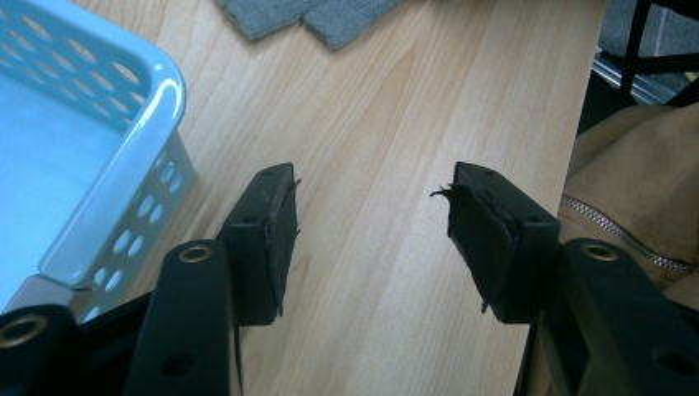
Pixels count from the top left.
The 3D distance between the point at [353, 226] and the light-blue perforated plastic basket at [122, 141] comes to 11.6 cm.
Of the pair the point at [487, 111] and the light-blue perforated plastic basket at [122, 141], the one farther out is the point at [487, 111].
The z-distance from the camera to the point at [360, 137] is 20.2 cm.
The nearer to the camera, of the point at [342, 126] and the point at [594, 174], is the point at [342, 126].
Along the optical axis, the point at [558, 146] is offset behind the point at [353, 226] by 4.1 cm.
